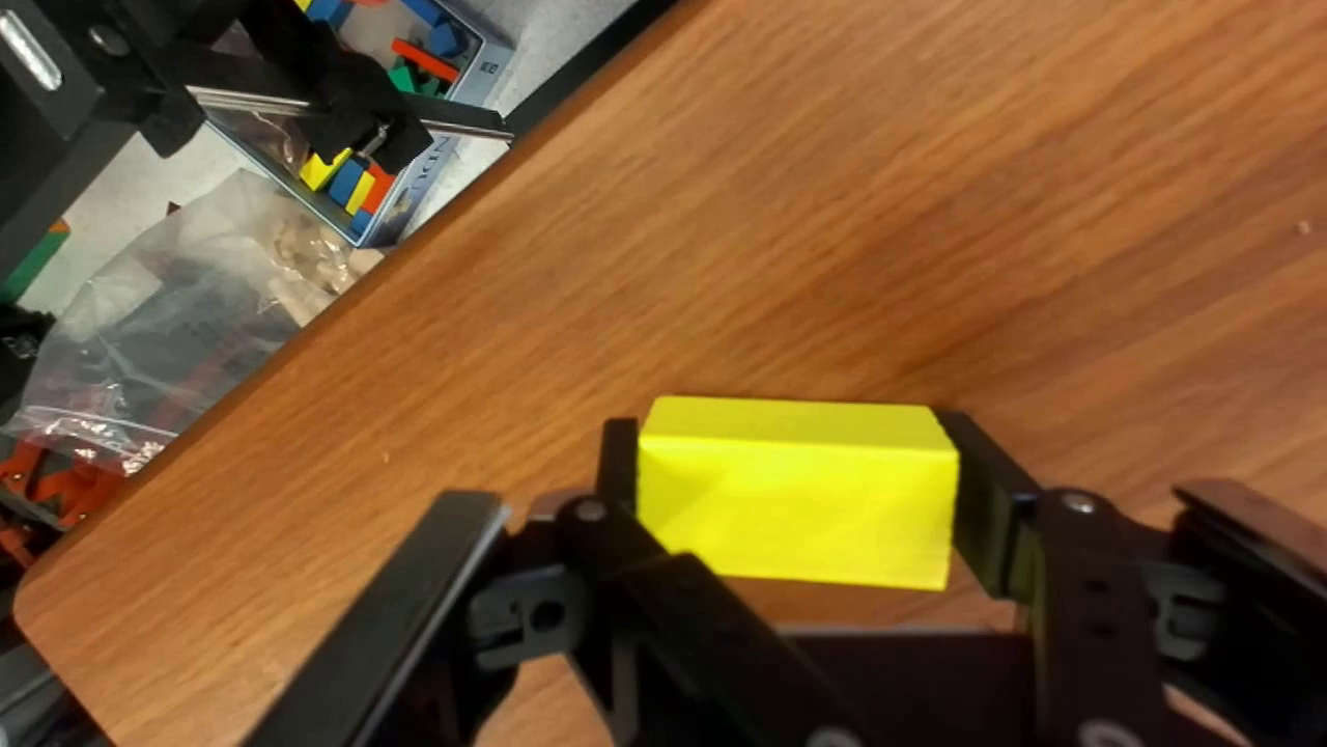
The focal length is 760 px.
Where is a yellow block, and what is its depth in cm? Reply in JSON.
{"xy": [790, 489], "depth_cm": 15.3}
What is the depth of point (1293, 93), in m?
0.146
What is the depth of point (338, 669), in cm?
8.6
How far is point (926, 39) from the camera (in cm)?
15.6
